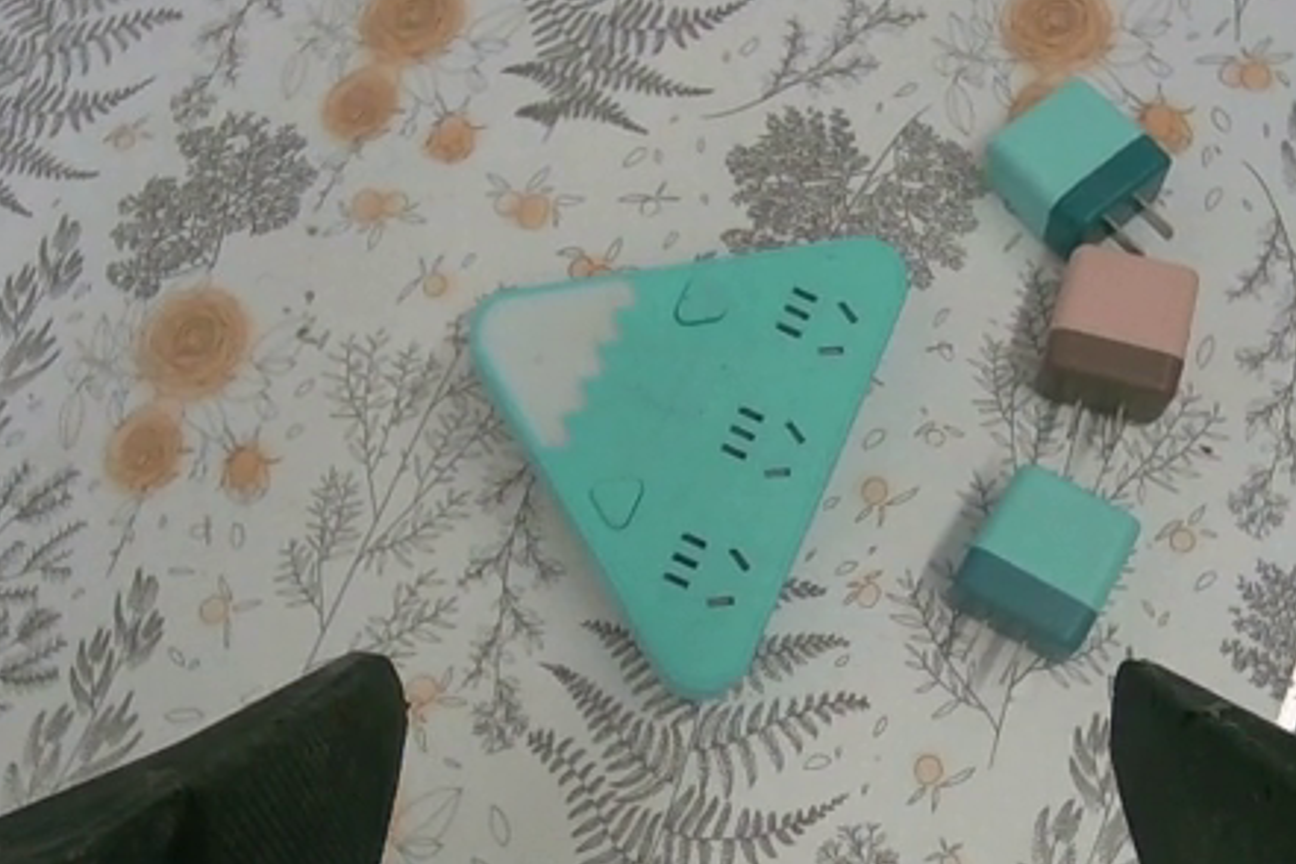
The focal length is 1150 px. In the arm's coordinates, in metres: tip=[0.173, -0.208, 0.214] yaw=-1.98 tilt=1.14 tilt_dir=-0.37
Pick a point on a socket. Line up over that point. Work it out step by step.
Socket: at (683, 401)
Where the gripper would land: (818, 783)
Offset right in the picture ~ -0.037 m
Offset up in the picture ~ 0.109 m
Picture right, in the arm's axes = (cos(yaw), sin(yaw)) = (cos(-1.98), sin(-1.98)) = (-0.398, -0.917)
Picture up, in the arm's axes = (-sin(yaw), cos(yaw)) = (0.917, -0.398)
Move = offset right * picture right + offset up * picture up = -0.037 * (-0.398, -0.917) + 0.109 * (0.917, -0.398) = (0.115, -0.009) m
New position = tip + move = (0.173, -0.208) + (0.115, -0.009) = (0.288, -0.217) m
Distance to move = sqrt(0.115**2 + (-0.009)**2) = 0.115 m
Lined up already (within 0.02 m)? 0.115 >= 0.02, so no
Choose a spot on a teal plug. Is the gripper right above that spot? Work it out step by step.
Teal plug: at (1077, 168)
Where the gripper would land: (818, 783)
Offset right in the picture ~ 0.086 m
Offset up in the picture ~ 0.190 m
Picture right, in the arm's axes = (cos(yaw), sin(yaw)) = (cos(-1.98), sin(-1.98)) = (-0.398, -0.917)
Picture up, in the arm's axes = (-sin(yaw), cos(yaw)) = (0.917, -0.398)
Move = offset right * picture right + offset up * picture up = 0.086 * (-0.398, -0.917) + 0.190 * (0.917, -0.398) = (0.140, -0.154) m
New position = tip + move = (0.173, -0.208) + (0.140, -0.154) = (0.313, -0.362) m
Distance to move = sqrt(0.140**2 + (-0.154)**2) = 0.208 m
Lined up (within 0.02 m)? 0.208 >= 0.02, so no
